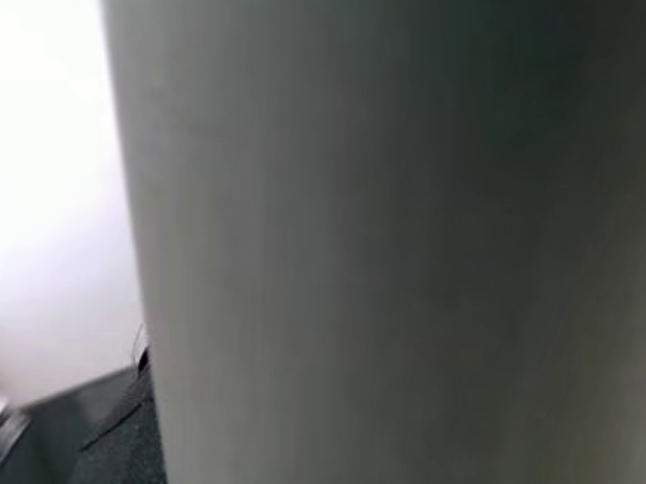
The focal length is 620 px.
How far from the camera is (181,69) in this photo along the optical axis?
0.150 feet

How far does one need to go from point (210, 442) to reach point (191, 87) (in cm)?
3.4

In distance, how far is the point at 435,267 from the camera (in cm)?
4.6

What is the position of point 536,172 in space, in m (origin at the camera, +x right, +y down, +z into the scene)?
(0.015, -0.005, 0.043)

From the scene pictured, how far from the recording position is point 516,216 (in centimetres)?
4.4

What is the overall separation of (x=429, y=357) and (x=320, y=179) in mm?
17

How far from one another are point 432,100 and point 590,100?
1.0 cm

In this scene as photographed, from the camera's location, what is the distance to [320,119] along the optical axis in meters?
0.044

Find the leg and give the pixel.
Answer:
[411,234]

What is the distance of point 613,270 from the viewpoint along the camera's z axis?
4.7 centimetres

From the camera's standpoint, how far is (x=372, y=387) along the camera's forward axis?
0.051m

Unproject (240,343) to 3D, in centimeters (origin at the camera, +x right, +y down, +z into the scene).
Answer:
(-0.7, 0.9, 5.2)

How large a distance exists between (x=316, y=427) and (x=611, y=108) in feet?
0.112

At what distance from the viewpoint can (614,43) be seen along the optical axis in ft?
0.134

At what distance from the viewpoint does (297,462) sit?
56 millimetres
